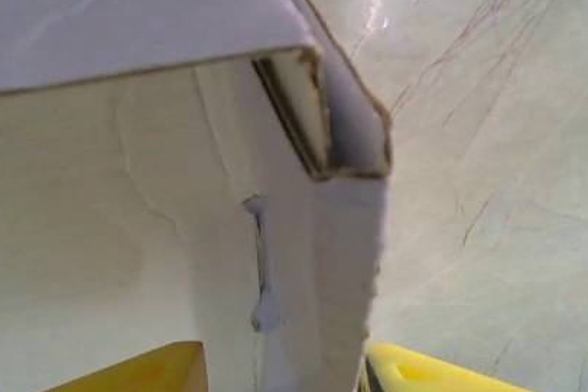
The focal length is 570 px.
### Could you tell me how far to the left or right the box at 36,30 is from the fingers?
2.5 centimeters to the left or so.

